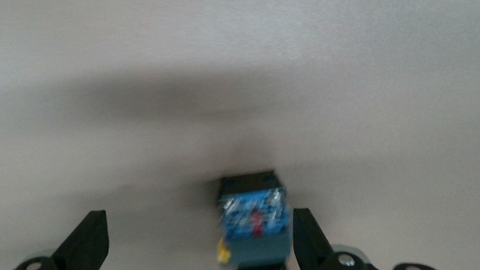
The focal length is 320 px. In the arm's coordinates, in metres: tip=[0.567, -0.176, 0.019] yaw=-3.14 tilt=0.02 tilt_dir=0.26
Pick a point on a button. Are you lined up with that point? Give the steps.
Button: at (254, 227)
Spot straight below the gripper: (203, 196)
Offset right in the picture ≈ 0.027 m
Offset up in the picture ≈ -0.001 m
Picture right, in the arm's axes = (cos(yaw), sin(yaw)) = (cos(-3.14), sin(-3.14)) = (-1.000, -0.002)
Picture up, in the arm's axes = (-sin(yaw), cos(yaw)) = (0.002, -1.000)
Move = offset right × picture right + offset up × picture up = 0.027 × (-1.000, -0.002) + (-0.001) × (0.002, -1.000) = (-0.027, 0.001) m
Target = tip + move = (0.567, -0.176) + (-0.027, 0.001) = (0.540, -0.175) m
Length of the move = √((-0.027)² + 0.001²) = 0.027 m
Lined up (within 0.02 m)? 0.027 ≥ 0.02, so no
